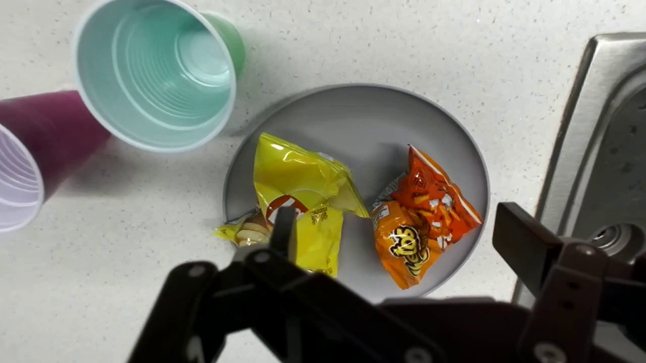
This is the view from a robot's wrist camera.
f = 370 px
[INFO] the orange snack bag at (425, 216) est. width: 9.1 centimeters
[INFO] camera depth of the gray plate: 34.3 centimeters
